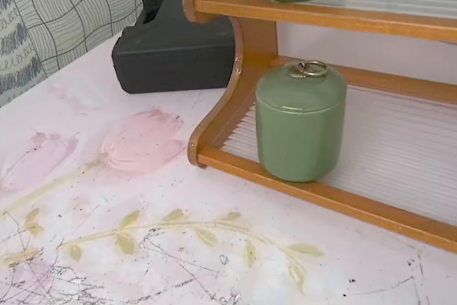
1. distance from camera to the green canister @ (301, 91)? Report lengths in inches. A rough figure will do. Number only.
14
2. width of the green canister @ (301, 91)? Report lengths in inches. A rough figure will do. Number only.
3
